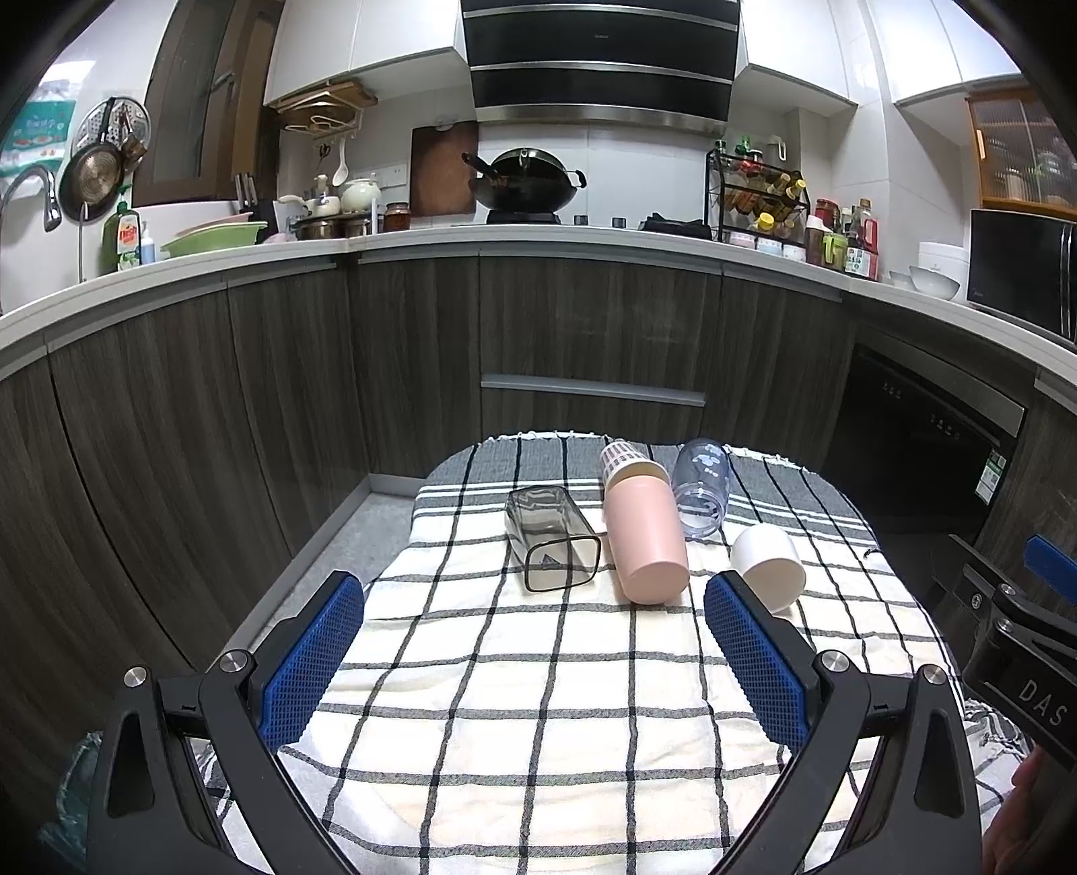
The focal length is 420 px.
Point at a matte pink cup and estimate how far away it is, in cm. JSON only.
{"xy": [648, 548], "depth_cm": 32.5}
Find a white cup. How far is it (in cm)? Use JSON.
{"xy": [765, 557], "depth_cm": 29.9}
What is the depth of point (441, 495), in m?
0.483
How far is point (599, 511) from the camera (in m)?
0.466
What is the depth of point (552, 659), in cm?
28.7
